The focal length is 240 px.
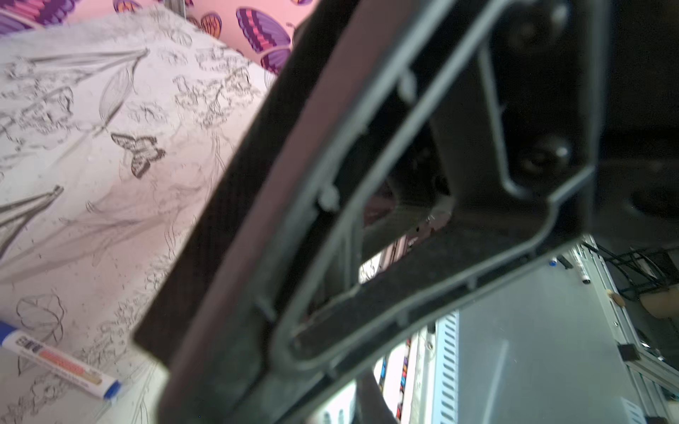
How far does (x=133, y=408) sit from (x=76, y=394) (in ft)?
0.162

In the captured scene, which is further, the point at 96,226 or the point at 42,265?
the point at 96,226

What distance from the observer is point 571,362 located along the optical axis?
1.437 feet

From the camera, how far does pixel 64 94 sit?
0.367 m

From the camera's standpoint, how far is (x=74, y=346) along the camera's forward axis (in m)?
0.231

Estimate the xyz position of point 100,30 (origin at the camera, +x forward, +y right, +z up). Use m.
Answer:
(0.466, -0.440, 0.323)

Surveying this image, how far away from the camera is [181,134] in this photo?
1.323ft

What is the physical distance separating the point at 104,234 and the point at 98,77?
29.1 centimetres

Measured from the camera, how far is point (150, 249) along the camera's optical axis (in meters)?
0.297

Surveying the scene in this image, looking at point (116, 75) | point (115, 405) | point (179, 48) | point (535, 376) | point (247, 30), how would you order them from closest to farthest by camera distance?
point (115, 405), point (535, 376), point (116, 75), point (179, 48), point (247, 30)

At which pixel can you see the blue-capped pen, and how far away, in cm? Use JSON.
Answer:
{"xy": [58, 361], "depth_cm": 22.0}

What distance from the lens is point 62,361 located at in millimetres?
221

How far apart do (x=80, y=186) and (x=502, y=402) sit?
0.648 m

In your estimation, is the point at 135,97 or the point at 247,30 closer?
the point at 135,97

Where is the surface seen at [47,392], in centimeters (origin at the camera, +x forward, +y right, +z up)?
(21.0, -24.6, -15.4)

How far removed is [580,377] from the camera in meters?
0.428

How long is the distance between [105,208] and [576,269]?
96.0 cm

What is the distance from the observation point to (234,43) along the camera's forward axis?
636 mm
